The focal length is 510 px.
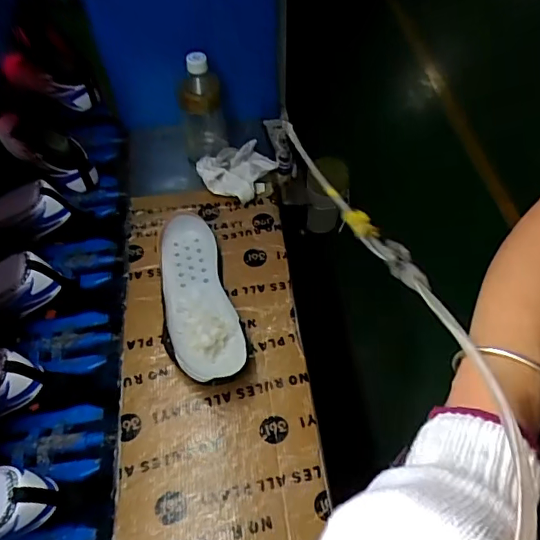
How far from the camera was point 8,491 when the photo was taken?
19.81 inches

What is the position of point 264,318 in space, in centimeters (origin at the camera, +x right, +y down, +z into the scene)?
(-0.8, 6.5, 68.7)

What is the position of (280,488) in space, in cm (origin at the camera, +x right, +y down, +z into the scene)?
(1.1, 24.2, 56.7)

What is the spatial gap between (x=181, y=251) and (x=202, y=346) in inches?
6.06

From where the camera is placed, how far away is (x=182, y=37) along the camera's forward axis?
1024 mm

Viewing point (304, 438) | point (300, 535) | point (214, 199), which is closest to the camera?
point (300, 535)

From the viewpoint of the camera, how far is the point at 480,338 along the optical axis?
31.1 cm

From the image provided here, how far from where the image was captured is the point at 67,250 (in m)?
0.781

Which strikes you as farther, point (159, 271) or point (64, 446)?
point (159, 271)

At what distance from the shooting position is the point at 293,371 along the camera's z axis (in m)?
0.646

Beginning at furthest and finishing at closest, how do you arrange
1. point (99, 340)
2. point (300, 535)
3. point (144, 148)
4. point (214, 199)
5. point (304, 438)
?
point (144, 148), point (214, 199), point (99, 340), point (304, 438), point (300, 535)

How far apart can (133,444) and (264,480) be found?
0.157m

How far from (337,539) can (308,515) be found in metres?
0.368

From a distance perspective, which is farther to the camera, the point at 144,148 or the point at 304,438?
the point at 144,148

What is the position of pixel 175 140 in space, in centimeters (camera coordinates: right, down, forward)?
(-15.6, -21.4, 84.7)

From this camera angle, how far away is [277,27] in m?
0.989

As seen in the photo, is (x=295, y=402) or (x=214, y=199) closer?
(x=295, y=402)

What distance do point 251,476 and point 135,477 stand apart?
13.0 centimetres

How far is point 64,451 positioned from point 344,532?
1.665 feet

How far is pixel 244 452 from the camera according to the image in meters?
0.589

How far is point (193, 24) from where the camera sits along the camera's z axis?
987mm

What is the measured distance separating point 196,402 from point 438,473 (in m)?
0.440

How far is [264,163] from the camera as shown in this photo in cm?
80.9
